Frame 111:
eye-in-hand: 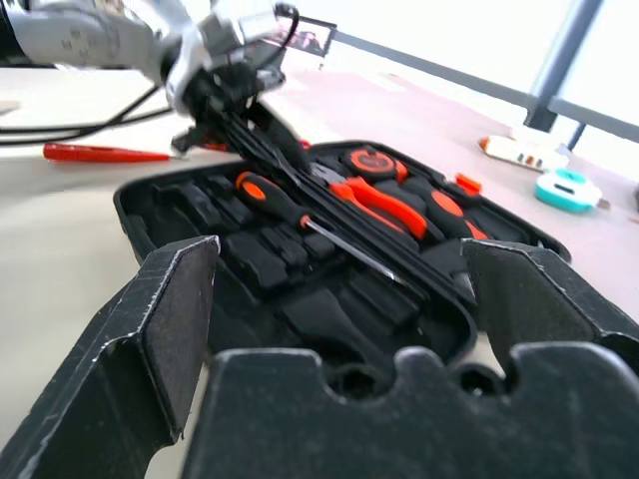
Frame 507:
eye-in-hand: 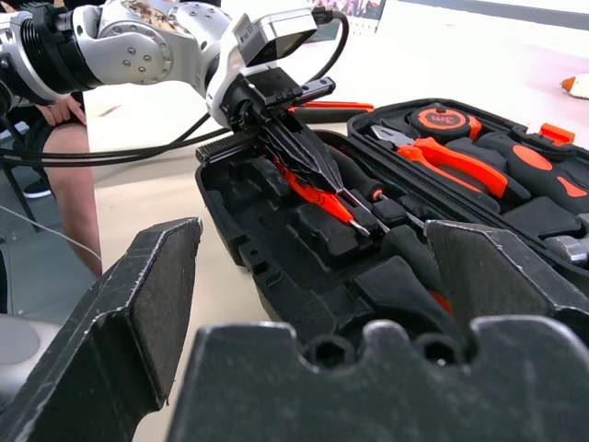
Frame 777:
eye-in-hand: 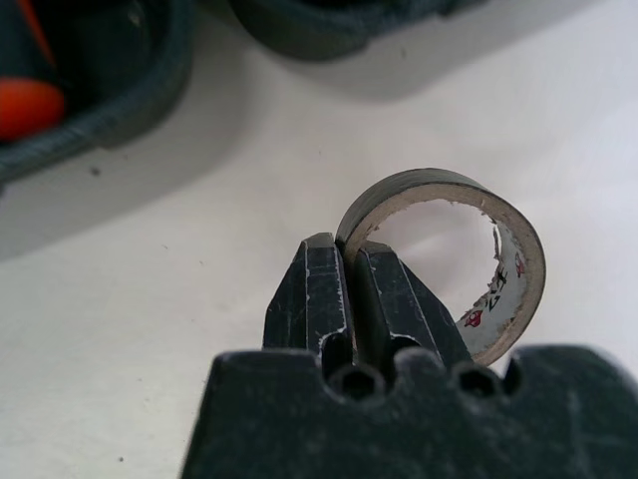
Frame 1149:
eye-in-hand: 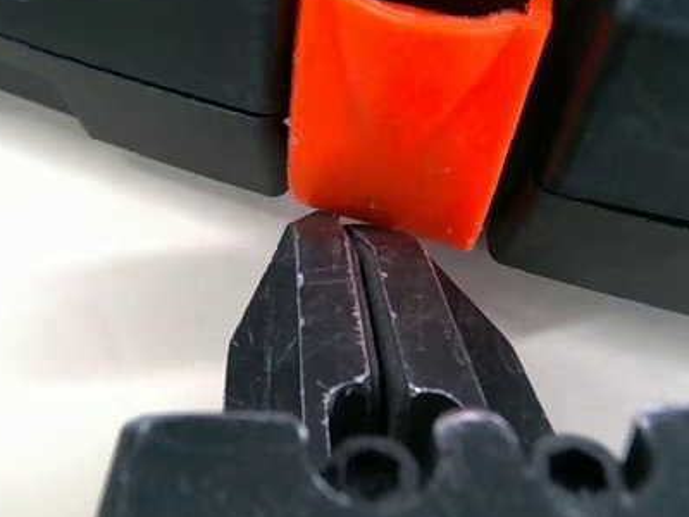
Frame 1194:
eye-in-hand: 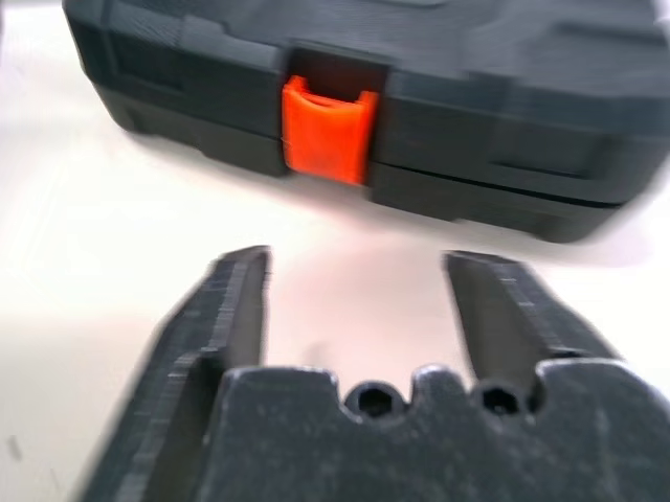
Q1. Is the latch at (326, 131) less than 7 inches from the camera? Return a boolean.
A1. true

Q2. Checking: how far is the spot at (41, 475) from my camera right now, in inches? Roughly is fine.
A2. ~5 inches

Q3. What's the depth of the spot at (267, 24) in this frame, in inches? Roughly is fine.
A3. ~5 inches

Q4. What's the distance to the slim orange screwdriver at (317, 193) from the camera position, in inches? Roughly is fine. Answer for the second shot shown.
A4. ~10 inches

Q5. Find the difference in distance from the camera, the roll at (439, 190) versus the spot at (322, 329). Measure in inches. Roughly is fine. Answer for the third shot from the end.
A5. ~1 inch

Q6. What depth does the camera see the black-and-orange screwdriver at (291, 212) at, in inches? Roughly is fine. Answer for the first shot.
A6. ~12 inches

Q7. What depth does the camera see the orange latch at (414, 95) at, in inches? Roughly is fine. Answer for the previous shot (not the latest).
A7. ~3 inches

